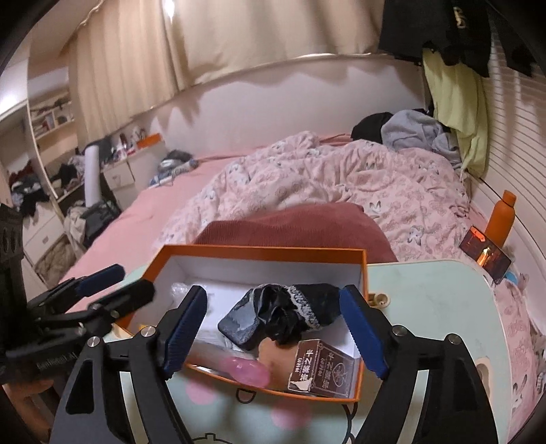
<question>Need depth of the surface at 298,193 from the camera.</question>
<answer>Roughly 50.8 centimeters</answer>
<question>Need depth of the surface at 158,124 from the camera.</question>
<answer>Roughly 131.9 centimeters</answer>
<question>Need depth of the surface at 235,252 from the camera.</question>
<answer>Roughly 22.2 centimeters</answer>
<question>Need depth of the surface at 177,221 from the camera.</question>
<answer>Roughly 76.7 centimeters</answer>
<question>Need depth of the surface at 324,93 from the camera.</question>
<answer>Roughly 98.4 centimeters</answer>
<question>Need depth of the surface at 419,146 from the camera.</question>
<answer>Roughly 72.2 centimeters</answer>
